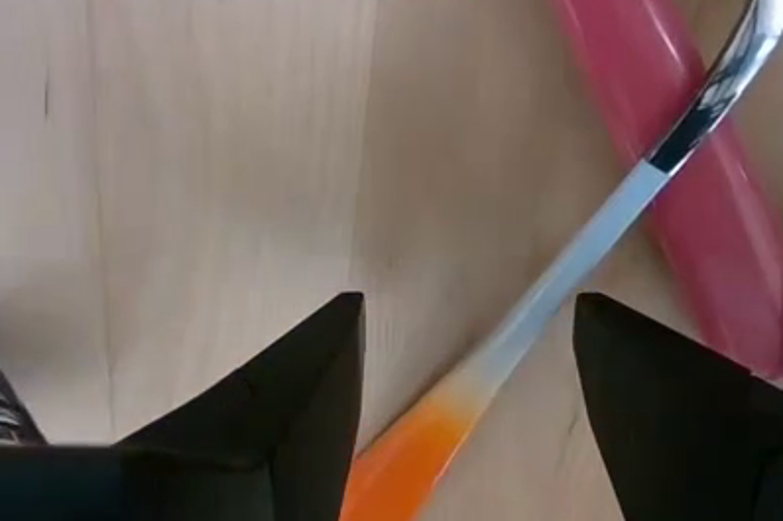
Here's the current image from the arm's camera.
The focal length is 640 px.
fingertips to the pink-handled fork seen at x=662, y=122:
44 mm.
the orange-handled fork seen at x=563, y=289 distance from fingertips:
17 mm.
